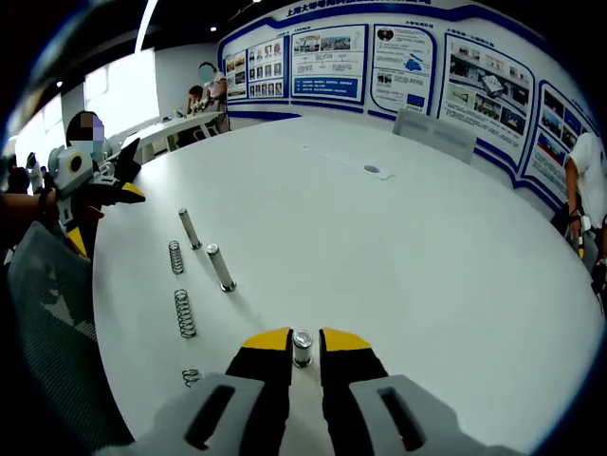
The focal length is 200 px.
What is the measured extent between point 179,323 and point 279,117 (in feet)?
10.74

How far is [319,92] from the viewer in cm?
208.7

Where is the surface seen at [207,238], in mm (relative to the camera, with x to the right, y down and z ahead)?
(-137, 5, 250)

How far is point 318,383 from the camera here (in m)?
0.13

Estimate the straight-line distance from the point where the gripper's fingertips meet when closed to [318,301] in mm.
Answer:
63

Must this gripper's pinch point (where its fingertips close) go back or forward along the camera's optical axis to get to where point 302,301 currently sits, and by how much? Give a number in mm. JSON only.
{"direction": "forward", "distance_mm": 62}

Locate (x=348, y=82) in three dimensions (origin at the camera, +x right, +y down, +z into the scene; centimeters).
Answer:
(46.6, -172.8, 175.3)

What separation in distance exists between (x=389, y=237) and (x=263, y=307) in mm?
187

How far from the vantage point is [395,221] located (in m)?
0.29

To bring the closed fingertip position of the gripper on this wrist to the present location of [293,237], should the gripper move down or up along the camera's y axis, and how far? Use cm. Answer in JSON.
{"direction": "up", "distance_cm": 5.9}

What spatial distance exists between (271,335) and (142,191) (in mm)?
511

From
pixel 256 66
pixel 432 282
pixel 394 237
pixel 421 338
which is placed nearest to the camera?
pixel 421 338

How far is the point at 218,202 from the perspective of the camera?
31.6 centimetres

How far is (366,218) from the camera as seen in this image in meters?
0.29

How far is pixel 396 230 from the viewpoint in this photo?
0.892 feet

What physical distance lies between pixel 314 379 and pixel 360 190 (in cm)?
31.5

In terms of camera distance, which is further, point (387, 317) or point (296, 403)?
point (387, 317)

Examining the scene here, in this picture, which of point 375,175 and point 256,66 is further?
point 256,66

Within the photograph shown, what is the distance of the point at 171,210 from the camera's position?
30.2 cm

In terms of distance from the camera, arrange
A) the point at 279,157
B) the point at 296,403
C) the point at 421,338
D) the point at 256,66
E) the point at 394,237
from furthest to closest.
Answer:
the point at 256,66 > the point at 279,157 > the point at 394,237 > the point at 421,338 > the point at 296,403

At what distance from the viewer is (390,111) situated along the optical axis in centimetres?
167.1

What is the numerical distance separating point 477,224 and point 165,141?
4.80 metres

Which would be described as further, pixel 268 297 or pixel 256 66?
pixel 256 66

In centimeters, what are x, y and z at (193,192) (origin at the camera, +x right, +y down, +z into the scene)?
(-22.9, -8.5, 34.9)

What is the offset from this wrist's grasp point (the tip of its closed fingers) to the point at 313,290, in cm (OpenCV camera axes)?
(0.2, -0.6, 7.2)

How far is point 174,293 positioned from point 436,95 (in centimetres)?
217.0

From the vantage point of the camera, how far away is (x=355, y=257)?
232 mm
